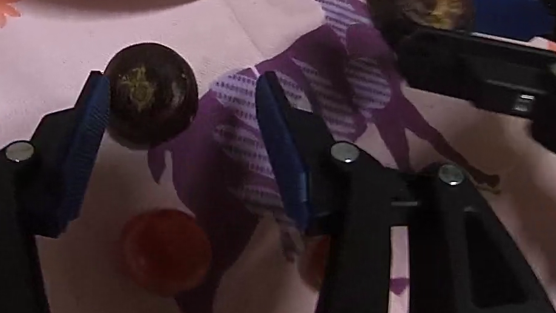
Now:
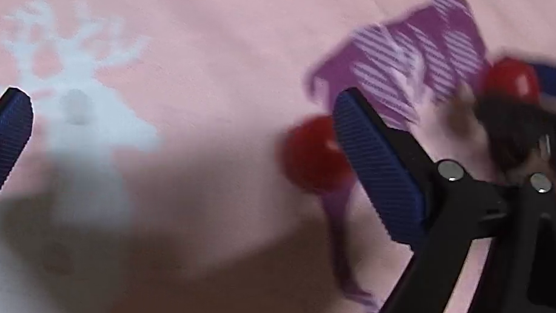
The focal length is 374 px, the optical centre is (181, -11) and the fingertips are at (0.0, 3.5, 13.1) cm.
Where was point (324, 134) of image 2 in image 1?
[172, 227]
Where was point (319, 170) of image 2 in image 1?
[170, 270]
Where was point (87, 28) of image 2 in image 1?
out of view
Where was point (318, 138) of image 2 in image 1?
[164, 232]
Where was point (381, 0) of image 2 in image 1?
[256, 31]
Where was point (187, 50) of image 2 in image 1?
[1, 125]
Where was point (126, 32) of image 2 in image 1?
out of view
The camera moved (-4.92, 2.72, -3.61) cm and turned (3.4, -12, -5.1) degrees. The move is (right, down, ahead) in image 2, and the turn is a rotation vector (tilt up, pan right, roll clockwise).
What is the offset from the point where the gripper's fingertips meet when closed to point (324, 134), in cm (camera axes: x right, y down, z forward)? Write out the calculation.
Same point in image 1: (172, 227)
Lens distortion: too large to triangulate
Estimated depth ≈ 13.2 cm
Right of the camera ≈ 5.6 cm
Down from the camera ≈ 5.7 cm
Offset = (right, down, depth) - fingertips = (5.6, 5.7, 13.2) - (0.0, 3.5, 13.1) = (5.6, 2.2, 0.1) cm
Between the fingers? no
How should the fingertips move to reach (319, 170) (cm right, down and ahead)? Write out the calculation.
Same point in image 1: (170, 270)
Lens distortion: too large to triangulate
Estimated depth ≈ 12.8 cm
Right of the camera ≈ 5.5 cm
Down from the camera ≈ 7.2 cm
Offset = (right, down, depth) - fingertips = (5.5, 7.2, 12.8) - (0.0, 3.5, 13.1) = (5.5, 3.7, -0.3) cm
Between the fingers? no
